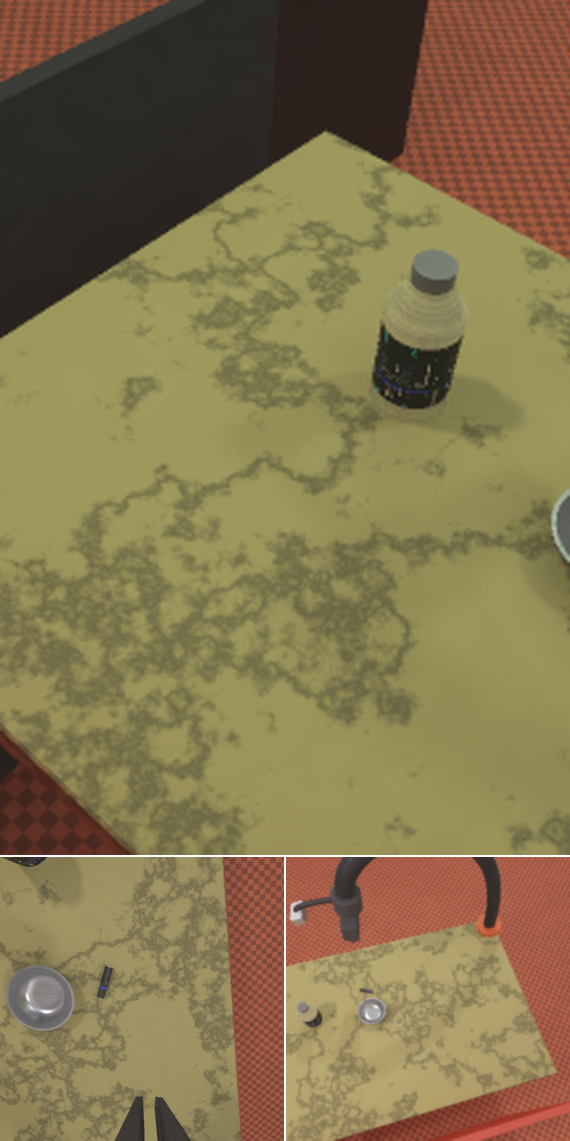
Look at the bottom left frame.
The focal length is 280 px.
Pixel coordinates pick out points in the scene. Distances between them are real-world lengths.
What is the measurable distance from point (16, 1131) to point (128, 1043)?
240 mm

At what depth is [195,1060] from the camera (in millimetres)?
419

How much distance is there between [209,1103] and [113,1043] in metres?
0.176

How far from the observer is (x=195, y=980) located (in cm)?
38.3

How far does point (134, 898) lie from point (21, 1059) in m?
0.278

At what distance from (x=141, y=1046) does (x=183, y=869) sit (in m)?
0.239

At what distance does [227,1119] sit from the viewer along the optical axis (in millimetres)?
451

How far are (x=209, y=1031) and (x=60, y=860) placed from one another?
29.6 centimetres

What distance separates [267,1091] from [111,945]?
128.3cm

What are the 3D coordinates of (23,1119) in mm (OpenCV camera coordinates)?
(-189, 191, 441)

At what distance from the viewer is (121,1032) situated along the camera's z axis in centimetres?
40.2

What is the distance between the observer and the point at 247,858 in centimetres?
106.5

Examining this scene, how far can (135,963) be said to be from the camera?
374 mm

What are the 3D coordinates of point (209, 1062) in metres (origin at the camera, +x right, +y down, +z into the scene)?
(0.098, 0.093, 0.420)

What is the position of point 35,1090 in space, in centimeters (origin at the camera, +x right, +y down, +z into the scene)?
(-16.3, 14.0, 42.6)

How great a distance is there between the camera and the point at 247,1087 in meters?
1.354

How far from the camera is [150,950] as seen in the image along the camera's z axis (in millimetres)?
370

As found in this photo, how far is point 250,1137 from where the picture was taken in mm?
1440
